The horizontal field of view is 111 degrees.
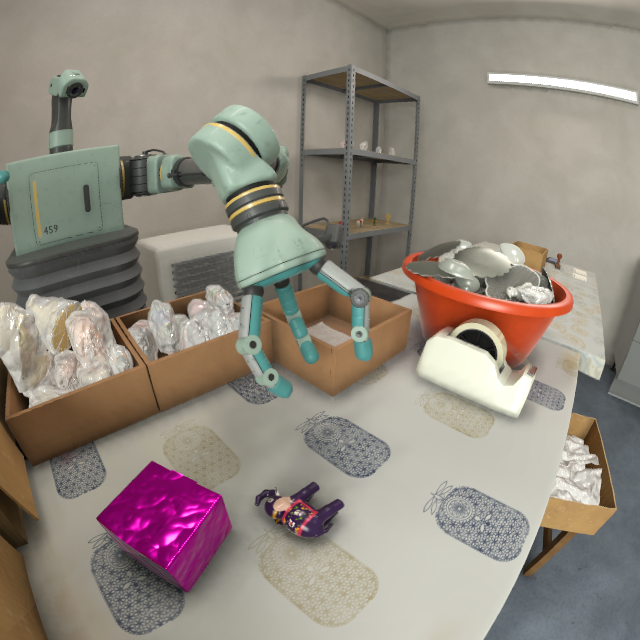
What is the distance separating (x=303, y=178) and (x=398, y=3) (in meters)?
1.733

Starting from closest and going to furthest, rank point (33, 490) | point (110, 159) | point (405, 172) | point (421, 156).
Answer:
1. point (33, 490)
2. point (110, 159)
3. point (421, 156)
4. point (405, 172)

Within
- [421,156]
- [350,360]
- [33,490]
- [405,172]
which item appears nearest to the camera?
[33,490]

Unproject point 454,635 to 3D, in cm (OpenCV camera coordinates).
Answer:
(11.1, 25.9, 16.5)

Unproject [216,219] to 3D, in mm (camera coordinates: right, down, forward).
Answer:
(-629, -611, 1872)

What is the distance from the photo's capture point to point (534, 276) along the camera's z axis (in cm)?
53.3

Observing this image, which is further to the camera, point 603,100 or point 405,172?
point 405,172

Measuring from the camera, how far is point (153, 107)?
1.330 metres

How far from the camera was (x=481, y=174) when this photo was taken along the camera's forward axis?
2.227m

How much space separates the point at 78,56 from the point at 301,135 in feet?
5.104

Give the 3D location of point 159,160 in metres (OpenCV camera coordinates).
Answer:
(-0.362, -0.359, 0.622)

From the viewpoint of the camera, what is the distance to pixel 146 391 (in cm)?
39.2

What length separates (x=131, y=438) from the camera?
0.364m

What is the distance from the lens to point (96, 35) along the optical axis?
918 millimetres

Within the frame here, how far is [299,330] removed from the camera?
0.383 m

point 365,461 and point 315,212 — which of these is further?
point 315,212

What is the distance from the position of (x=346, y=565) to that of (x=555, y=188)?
262.0 cm

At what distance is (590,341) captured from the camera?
0.640m

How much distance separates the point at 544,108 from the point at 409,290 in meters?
2.162

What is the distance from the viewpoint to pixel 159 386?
404mm

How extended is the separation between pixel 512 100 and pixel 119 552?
2978 millimetres

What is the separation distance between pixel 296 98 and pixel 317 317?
198.2cm

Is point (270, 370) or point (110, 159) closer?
point (270, 370)
